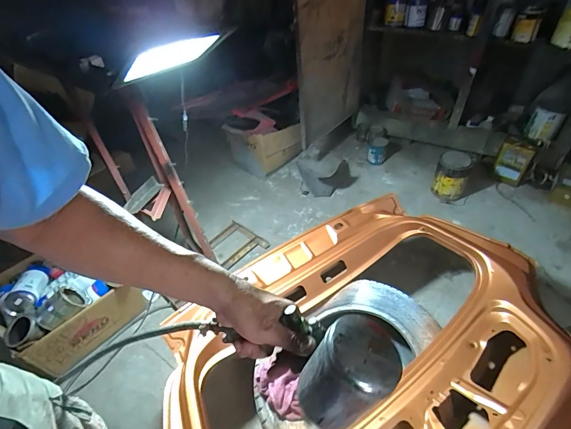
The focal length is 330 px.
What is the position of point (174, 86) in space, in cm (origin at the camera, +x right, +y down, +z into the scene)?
(-59.9, -69.7, 187.5)

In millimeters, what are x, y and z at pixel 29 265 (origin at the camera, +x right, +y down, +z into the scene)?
(-936, 190, 1317)

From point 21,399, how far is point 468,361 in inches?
38.05

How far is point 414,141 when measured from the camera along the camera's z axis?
2.087 meters

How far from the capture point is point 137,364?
1232 mm

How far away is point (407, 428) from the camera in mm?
850

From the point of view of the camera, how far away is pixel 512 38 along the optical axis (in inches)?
61.30

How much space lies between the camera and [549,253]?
1.413 metres

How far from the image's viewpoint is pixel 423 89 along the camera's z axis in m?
2.226

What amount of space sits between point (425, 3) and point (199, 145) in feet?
4.672

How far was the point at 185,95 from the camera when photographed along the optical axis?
6.609 ft

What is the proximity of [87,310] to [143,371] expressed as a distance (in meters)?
0.285

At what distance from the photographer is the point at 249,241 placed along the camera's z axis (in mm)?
1608

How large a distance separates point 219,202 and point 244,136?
0.373 meters

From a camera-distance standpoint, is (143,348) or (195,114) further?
(195,114)

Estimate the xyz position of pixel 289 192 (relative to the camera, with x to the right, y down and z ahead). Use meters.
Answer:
(0.029, -0.120, 1.808)

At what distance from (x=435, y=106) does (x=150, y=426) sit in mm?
2107

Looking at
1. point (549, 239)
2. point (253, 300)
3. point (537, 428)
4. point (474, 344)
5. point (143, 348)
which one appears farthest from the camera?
point (549, 239)

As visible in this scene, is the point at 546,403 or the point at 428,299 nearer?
the point at 546,403

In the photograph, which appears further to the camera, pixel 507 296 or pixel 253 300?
pixel 507 296

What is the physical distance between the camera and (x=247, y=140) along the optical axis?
1.723 metres

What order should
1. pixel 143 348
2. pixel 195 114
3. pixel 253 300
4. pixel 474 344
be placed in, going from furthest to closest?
pixel 195 114 > pixel 143 348 > pixel 474 344 > pixel 253 300

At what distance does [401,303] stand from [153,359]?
35.48 inches
